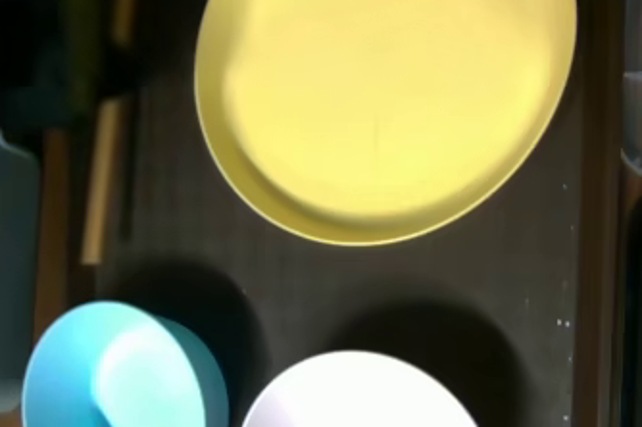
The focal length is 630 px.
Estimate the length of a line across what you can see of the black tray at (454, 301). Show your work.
Real span ≈ 26.3 cm
Opposite edges: (106, 244), (571, 319)
Apparent span = sqrt((571 - 106)^2 + (319 - 244)^2) = 471 px
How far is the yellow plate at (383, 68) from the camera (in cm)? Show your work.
Real span ≈ 17.8 cm
Opposite edges: (198, 104), (556, 104)
Apparent span = 556 - 198 = 358 px
Depth = focal length * real span / apparent span = 630 * 17.8 / 358 = 31.3 cm
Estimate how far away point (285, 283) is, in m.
0.335
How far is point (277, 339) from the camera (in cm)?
33.8
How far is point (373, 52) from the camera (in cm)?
31.1
